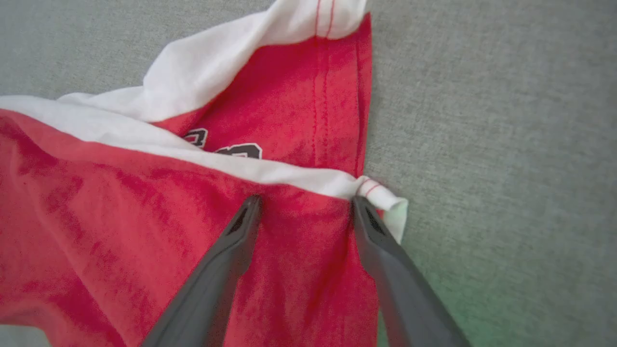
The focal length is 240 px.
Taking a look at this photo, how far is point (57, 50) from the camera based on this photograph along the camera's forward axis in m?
0.211

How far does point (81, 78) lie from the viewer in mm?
181

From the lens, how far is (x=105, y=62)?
173 mm

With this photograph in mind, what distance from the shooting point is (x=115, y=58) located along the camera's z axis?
0.555ft

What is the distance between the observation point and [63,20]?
0.226 metres

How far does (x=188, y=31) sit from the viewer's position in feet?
0.478

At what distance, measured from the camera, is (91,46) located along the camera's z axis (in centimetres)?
18.7

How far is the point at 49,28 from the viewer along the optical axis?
236mm
